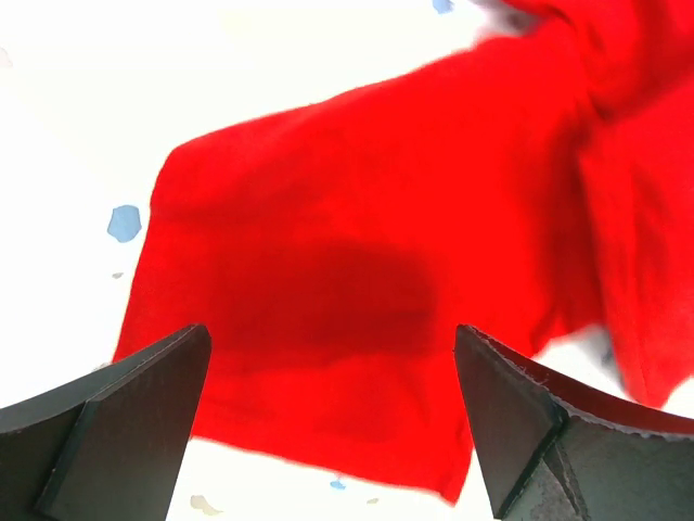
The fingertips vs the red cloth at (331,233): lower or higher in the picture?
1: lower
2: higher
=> 1: lower
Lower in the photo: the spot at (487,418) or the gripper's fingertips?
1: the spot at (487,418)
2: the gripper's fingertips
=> 1: the spot at (487,418)
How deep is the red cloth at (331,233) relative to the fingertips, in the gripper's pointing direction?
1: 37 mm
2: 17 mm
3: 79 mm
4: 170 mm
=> 1: 37 mm
